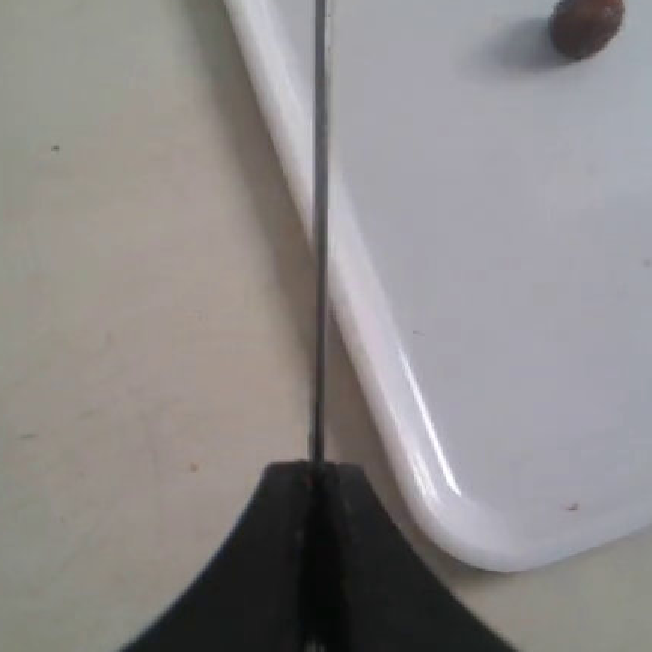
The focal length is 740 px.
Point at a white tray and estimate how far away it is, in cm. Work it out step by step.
Position in the image: (565, 240)
Edge pixels: (564, 65), (564, 556)
Apparent span = 556 - 65 = 491 px
Actual span ~ 17.2 cm
Depth = focal length * actual span / apparent span = 740 * 17.2 / 491 = 25.9 cm
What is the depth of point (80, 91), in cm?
27.0
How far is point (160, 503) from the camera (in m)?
0.23
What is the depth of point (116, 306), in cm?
24.6
